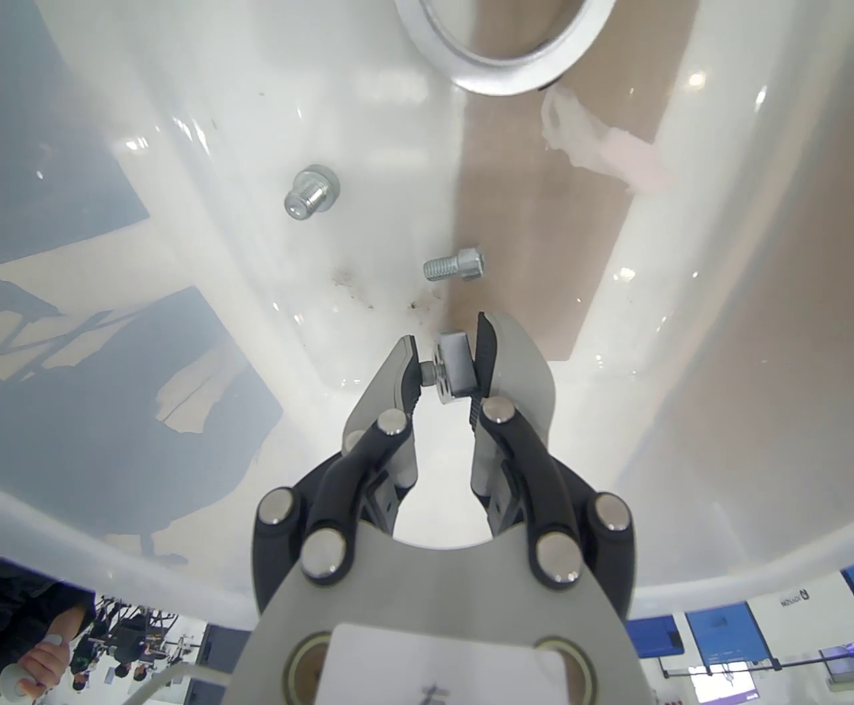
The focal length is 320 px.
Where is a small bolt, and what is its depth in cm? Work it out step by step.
Pixel: (469, 264)
Opposite edges: (424, 271), (484, 261)
Size in pixels = √((484 − 424)² + (271 − 261)²) = 61 px
Actual size ≈ 2.2 cm
Depth = focal length × actual size ÷ size in pixels = 320 × 2.2 ÷ 61 = 11.5 cm
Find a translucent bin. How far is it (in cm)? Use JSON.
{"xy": [734, 334], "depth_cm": 14.3}
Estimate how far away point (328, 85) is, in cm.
8.3
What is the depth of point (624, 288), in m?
0.138
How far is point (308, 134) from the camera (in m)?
0.091
